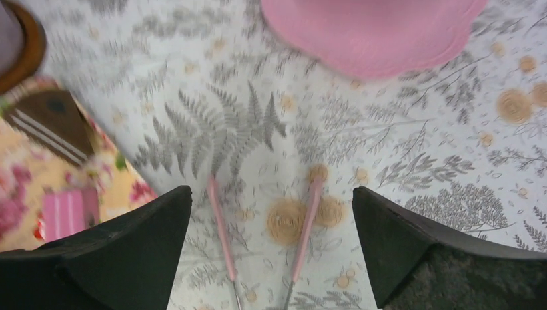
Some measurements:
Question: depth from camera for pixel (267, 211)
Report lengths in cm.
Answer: 28.4cm

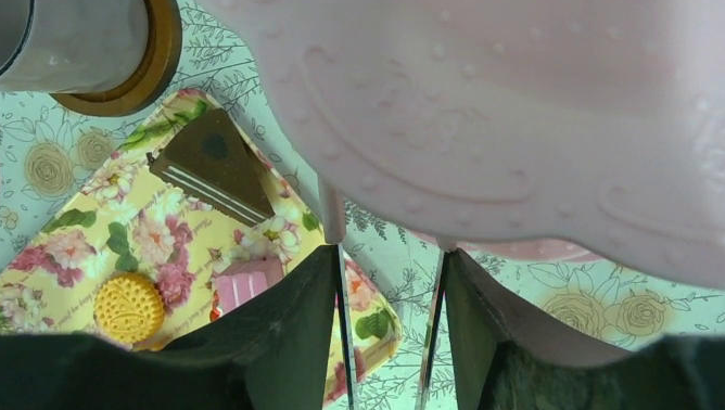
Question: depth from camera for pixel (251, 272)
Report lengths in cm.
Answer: 28.8cm

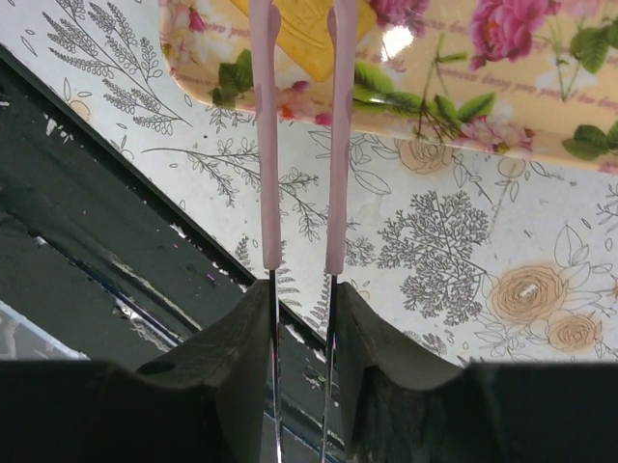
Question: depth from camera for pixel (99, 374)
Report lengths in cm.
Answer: 3.3cm

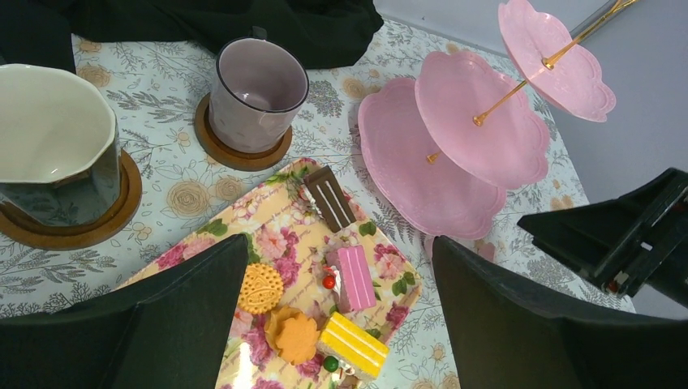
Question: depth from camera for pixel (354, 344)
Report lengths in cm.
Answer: 32.4cm

